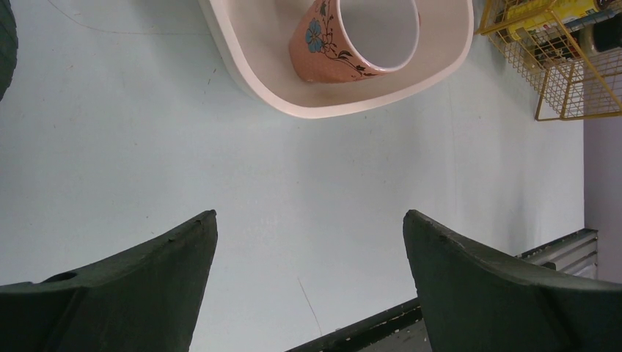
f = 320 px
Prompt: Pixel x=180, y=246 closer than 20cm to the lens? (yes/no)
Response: Yes

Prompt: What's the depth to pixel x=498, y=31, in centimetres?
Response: Around 39.6cm

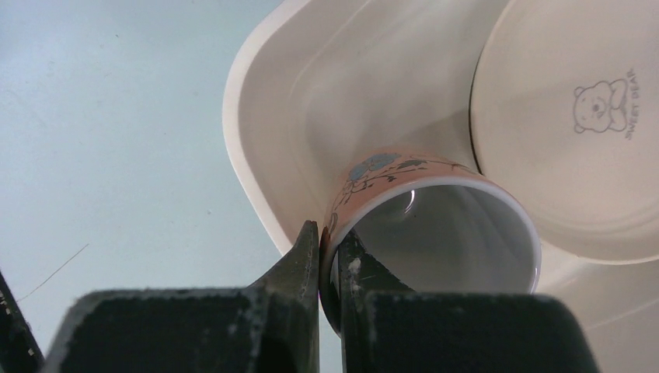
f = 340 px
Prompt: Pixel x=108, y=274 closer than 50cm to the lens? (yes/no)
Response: Yes

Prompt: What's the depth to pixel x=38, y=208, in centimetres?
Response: Around 24.9cm

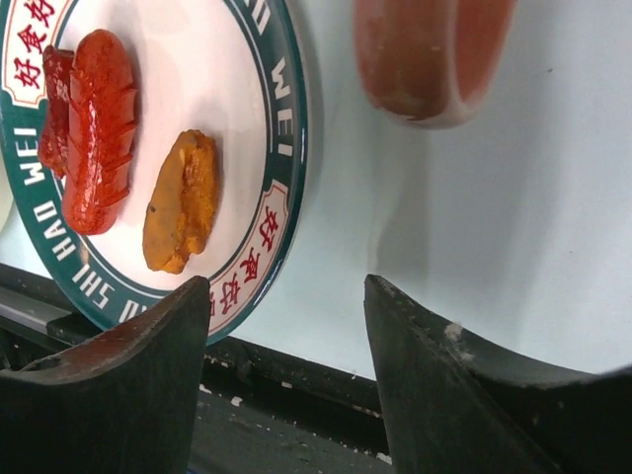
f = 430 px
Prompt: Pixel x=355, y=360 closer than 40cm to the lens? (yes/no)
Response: Yes

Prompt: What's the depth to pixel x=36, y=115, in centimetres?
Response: Around 22.4cm

